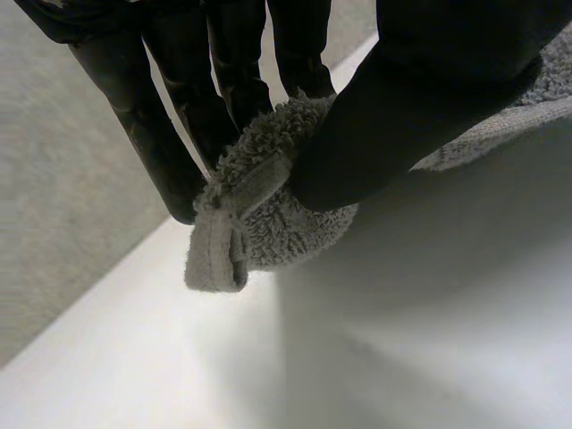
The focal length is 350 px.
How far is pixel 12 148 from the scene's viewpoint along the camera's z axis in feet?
1.649

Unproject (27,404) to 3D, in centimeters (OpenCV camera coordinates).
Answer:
(-30.0, 21.6, 40.3)

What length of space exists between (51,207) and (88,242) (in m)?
0.076

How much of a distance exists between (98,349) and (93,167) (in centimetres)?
29.4

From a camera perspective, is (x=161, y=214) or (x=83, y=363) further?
(x=161, y=214)

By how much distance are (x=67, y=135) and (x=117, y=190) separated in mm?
110

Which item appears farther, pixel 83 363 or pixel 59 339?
pixel 59 339

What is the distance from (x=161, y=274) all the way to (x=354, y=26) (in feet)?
2.464

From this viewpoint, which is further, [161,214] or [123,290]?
[161,214]

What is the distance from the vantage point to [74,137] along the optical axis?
21.46 inches

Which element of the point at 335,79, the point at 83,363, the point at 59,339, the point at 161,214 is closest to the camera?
the point at 83,363

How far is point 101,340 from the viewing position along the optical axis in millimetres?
432

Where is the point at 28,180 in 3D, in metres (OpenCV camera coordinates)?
(-0.384, -0.056, 0.515)

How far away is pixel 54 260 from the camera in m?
0.542

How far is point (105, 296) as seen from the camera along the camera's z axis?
525 millimetres

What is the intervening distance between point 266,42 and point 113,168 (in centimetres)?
40.2

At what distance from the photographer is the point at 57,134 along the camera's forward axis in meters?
0.532

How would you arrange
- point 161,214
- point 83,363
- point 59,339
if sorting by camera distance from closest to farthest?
1. point 83,363
2. point 59,339
3. point 161,214

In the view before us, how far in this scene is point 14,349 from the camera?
1.709 ft

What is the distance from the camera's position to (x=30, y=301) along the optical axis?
20.82 inches

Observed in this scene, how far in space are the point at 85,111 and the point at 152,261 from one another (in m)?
0.262

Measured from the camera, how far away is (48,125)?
0.525m

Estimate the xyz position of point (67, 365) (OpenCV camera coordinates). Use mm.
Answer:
(-268, 182, 425)
